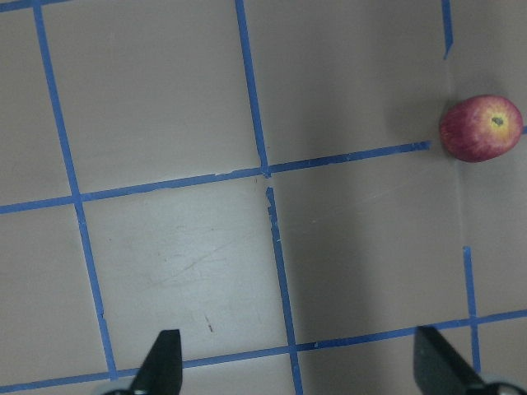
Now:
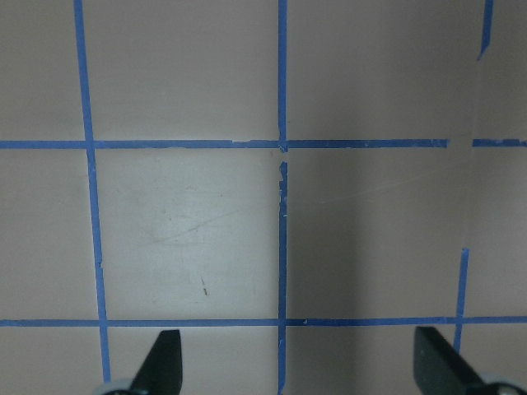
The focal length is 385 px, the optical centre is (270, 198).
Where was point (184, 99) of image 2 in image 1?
[162, 141]
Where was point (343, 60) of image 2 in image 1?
[311, 80]
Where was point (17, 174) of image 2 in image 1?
[10, 238]
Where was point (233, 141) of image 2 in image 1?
[216, 175]
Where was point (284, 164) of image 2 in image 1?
[270, 189]
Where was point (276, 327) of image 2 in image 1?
[287, 354]
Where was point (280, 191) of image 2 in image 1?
[270, 216]
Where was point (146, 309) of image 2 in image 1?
hidden
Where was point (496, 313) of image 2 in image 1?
[510, 309]
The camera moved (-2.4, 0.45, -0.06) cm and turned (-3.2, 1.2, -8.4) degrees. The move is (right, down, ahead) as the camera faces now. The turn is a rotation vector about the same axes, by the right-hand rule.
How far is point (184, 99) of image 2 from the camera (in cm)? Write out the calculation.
Match in image 1: (162, 141)
Lens distortion: small
Corrected for the turn = (162, 141) rotated by (3.2, -1.2, 8.4) degrees = (163, 102)
Parallax in x = 163 − 184 = -21 px
Pixels from centre = 163 − 270 = -107 px
Depth = (focal length × move right − pixels from centre × move ahead) / parallax = (385 × (-2.4) − (-107) × (-0.06)) / (-21) = (-924 − 6.42) / (-21) = -930.42 / (-21) = 44.3 cm
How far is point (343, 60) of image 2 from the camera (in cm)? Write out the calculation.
Match in image 1: (311, 80)
Lens distortion: small
Corrected for the turn = (311, 80) rotated by (3.2, -1.2, 8.4) degrees = (322, 63)
Parallax in x = 322 − 343 = -21 px
Pixels from centre = 322 − 270 = 52 px
Depth = (focal length × move right − pixels from centre × move ahead) / parallax = (385 × (-2.4) − 52 × (-0.06)) / (-21) = (-924 − (-3.12)) / (-21) = -920.88 / (-21) = 43.9 cm
